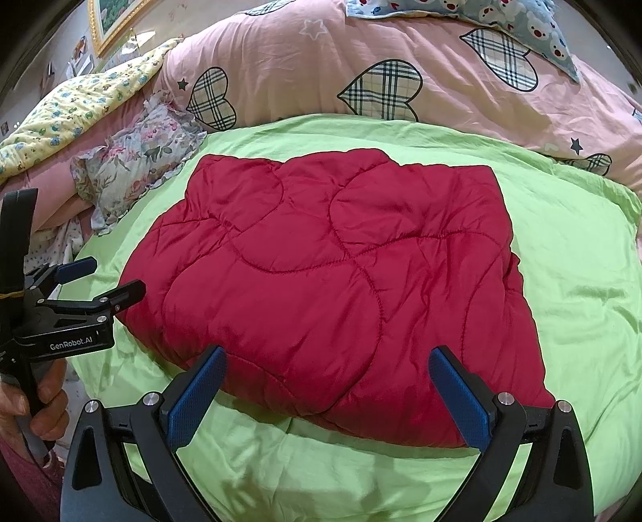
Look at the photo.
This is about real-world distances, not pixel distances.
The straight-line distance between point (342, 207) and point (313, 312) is 10.8cm.
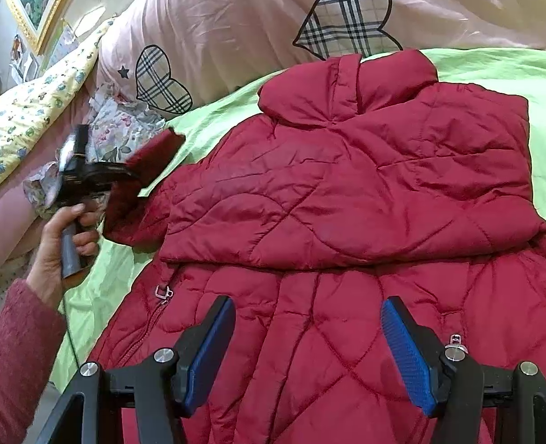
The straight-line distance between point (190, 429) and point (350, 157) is 27.5cm.
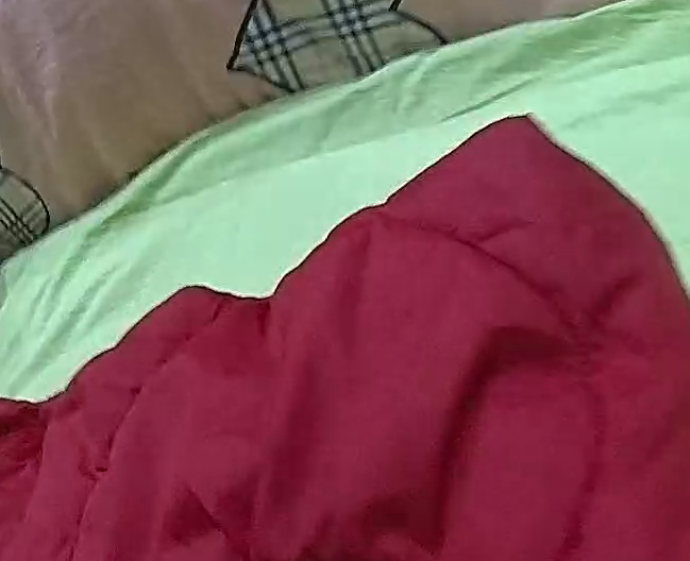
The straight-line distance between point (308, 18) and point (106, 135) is 22.6cm.
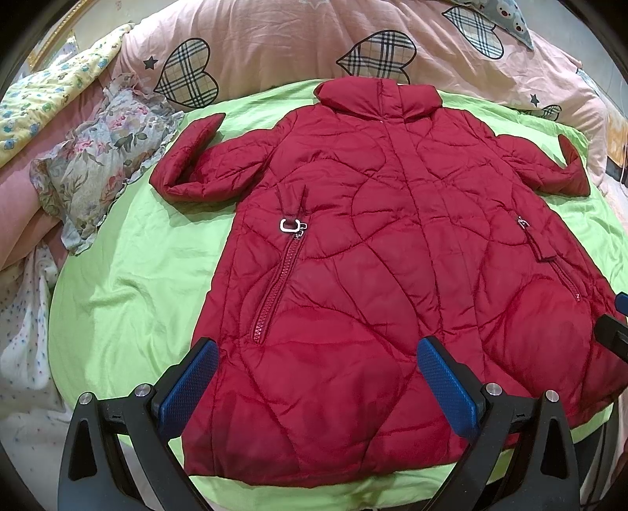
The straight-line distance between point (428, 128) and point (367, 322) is 31.1cm.
